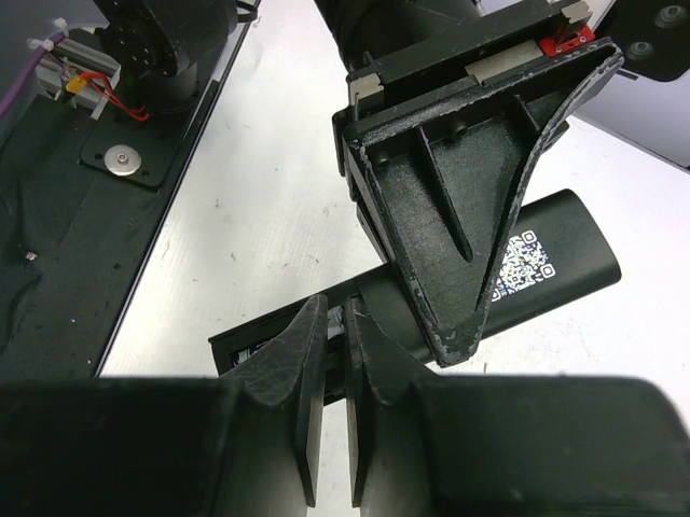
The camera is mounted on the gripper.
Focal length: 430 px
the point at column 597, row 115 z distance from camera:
26 inches.
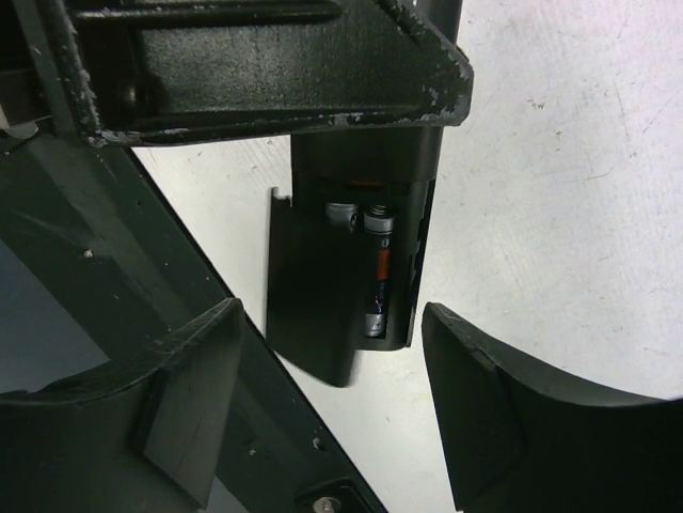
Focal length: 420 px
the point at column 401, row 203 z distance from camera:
5 inches.
